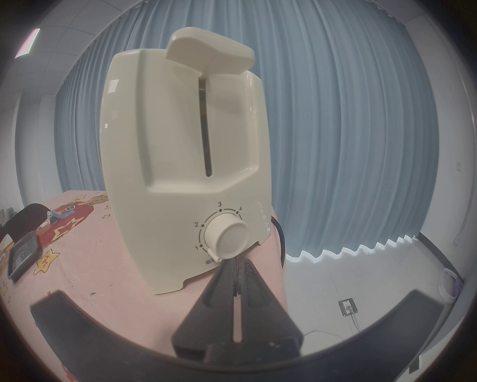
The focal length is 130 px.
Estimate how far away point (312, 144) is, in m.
0.657
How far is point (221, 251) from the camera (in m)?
0.075
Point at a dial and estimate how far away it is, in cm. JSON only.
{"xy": [226, 239], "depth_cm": 7.6}
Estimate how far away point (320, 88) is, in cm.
54.7
